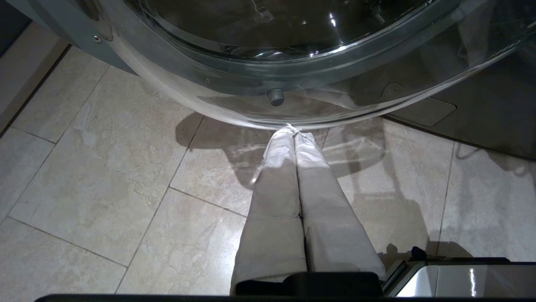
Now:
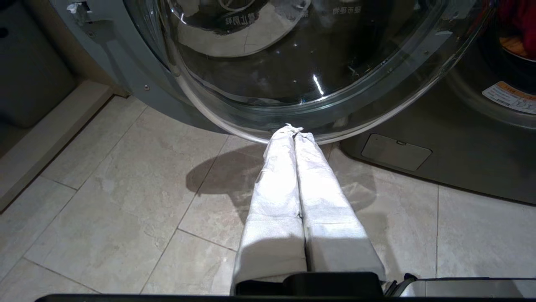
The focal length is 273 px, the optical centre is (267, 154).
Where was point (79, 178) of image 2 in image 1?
[56, 129]
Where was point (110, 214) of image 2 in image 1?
[95, 171]
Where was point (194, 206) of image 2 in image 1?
[186, 162]
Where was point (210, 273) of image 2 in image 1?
[206, 234]
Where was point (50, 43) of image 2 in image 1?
out of view
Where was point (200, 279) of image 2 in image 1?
[196, 239]
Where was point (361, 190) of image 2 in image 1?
[369, 145]
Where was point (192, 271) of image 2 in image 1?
[187, 231]
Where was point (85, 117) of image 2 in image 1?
[52, 56]
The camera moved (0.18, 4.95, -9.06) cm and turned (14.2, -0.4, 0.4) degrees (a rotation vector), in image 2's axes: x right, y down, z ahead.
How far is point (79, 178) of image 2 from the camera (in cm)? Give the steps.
In image 1: (56, 129)
Lens distortion: small
Corrected for the turn = (56, 129) rotated by (-14.2, 0.4, -0.4) degrees = (57, 199)
Parallax in x = 57 - 79 = -22 px
Pixels from centre = 57 - 267 = -210 px
Depth = (focal length * move right - pixels from centre * move ahead) / parallax = (273 * 0.18 - (-210) * (-9.06)) / (-22) = (49.14 - 1902.6) / (-22) = -1853.46 / (-22) = 84.2 cm
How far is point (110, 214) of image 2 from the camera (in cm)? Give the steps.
In image 1: (95, 171)
Lens distortion: small
Corrected for the turn = (95, 171) rotated by (-14.2, 0.4, -0.4) degrees = (90, 242)
Parallax in y = 242 - 214 = 28 px
Pixels from centre = 242 - 154 = 88 px
Depth = (focal length * move down - pixels from centre * move ahead) / parallax = (273 * 4.95 - 88 * (-9.06)) / 28 = (1351.35 - (-797.28)) / 28 = 2148.63 / 28 = 76.7 cm
